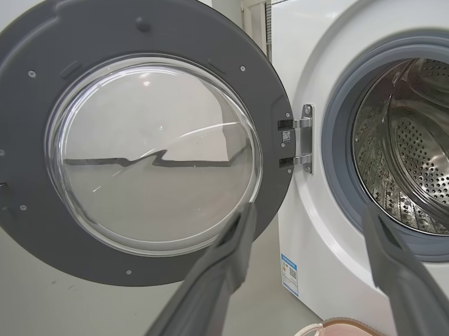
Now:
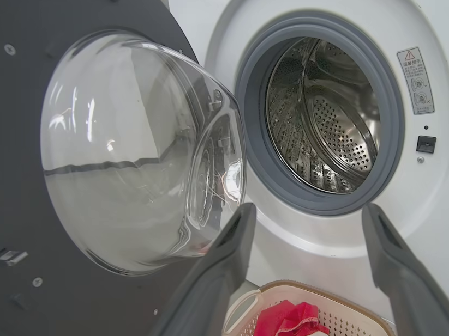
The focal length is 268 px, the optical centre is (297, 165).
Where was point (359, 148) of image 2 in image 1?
[446, 179]
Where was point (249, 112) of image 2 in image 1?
[337, 132]
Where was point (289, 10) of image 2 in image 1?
[410, 28]
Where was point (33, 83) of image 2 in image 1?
moved
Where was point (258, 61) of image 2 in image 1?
[359, 79]
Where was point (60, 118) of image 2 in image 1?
moved
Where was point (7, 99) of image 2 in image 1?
moved
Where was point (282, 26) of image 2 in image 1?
[397, 44]
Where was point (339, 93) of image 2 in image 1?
[430, 117]
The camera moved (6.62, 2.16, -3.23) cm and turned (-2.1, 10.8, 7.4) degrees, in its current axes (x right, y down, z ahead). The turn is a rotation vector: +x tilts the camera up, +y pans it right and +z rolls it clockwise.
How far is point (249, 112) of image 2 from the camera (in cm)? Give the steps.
In image 1: (337, 132)
Lens distortion: small
With the camera's turn undone = (337, 132) rotated by (2.1, -10.8, -7.4) degrees = (281, 121)
Disparity in x = 281 - 249 = 32 px
Pixels from centre = 281 - 297 = -16 px
Depth = (focal length * move right - pixels from centre * move ahead) / disparity = (268 * 6.62 - (-16) * (-3.23)) / 32 = (1774.16 - 51.68) / 32 = 1722.48 / 32 = 53.8 cm
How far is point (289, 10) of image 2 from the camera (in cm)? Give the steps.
In image 1: (410, 28)
Lens distortion: small
With the camera's turn undone = (410, 28) rotated by (2.1, -10.8, -7.4) degrees = (338, 13)
Disparity in x = 338 - 289 = 49 px
Pixels from centre = 338 - 297 = 41 px
Depth = (focal length * move right - pixels from centre * move ahead) / disparity = (268 * 6.62 - 41 * (-3.23)) / 49 = (1774.16 - (-132.43)) / 49 = 1906.59 / 49 = 38.9 cm
